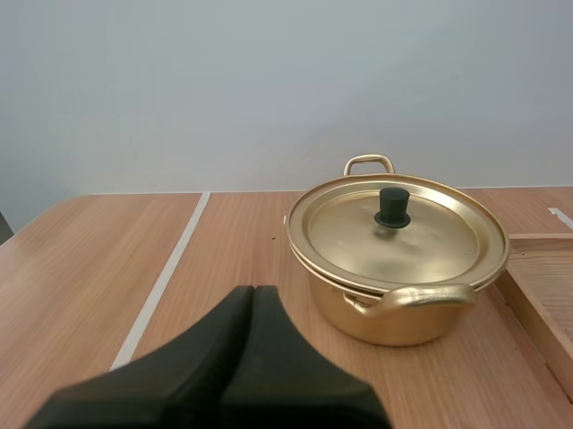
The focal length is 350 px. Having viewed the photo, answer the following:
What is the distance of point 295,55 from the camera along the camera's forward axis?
1.335ft

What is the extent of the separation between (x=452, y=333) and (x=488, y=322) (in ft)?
0.114

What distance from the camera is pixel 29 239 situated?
16.38 inches

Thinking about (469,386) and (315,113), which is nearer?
(469,386)

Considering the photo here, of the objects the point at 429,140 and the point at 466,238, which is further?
the point at 429,140

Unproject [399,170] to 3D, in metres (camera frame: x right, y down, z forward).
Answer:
(0.147, -0.060, 0.478)

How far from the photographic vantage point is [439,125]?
1.453 feet

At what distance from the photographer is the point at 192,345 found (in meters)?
0.075

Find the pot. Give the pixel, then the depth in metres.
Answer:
(397, 267), 0.238 metres

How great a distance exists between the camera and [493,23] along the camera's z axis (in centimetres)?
38.1

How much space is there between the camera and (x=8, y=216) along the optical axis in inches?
21.45

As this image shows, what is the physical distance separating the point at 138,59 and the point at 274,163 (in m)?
0.209

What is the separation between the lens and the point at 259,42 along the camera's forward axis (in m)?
0.401

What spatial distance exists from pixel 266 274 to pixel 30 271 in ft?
0.818

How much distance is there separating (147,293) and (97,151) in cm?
26.2

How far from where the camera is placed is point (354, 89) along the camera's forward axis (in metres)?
0.425

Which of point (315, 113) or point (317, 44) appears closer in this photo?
point (317, 44)

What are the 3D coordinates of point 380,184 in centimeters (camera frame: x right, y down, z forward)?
(8.7, -2.9, 34.5)
